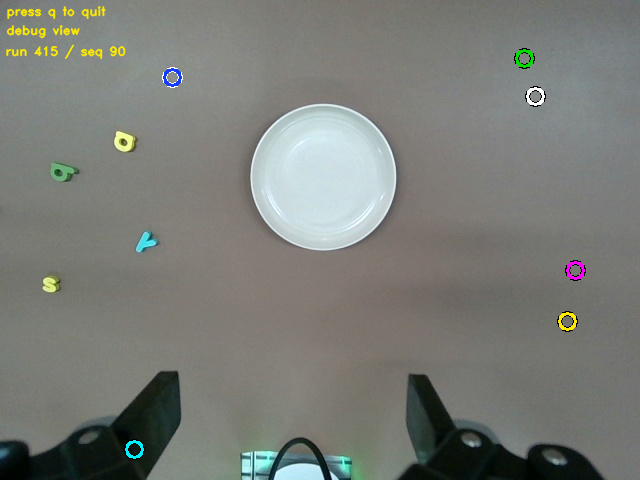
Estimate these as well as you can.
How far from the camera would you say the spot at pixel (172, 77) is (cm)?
~51.5cm

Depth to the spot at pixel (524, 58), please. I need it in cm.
~50.5cm

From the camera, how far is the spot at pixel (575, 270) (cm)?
~58.0cm

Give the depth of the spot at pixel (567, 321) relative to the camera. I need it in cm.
~60.1cm

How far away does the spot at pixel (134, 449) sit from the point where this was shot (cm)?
~11.5cm

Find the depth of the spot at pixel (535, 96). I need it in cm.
~51.7cm

